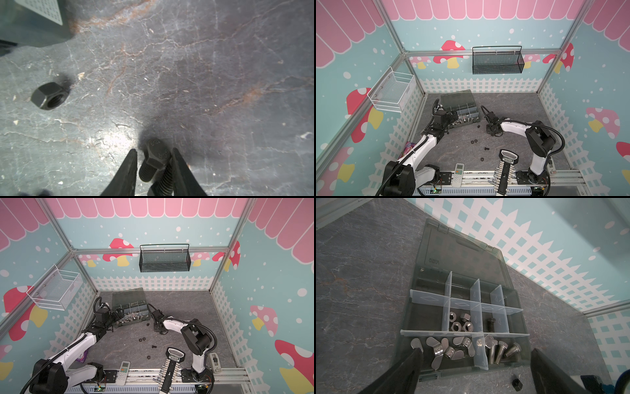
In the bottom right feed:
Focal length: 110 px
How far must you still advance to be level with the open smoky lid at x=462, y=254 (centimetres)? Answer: ~32.6cm
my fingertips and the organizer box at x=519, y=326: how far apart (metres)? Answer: ~0.266m
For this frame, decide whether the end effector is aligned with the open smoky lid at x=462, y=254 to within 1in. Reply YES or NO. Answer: NO
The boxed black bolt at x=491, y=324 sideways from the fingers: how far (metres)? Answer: right by 0.049m
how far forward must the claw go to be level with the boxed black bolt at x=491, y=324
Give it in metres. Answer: ~0.172m
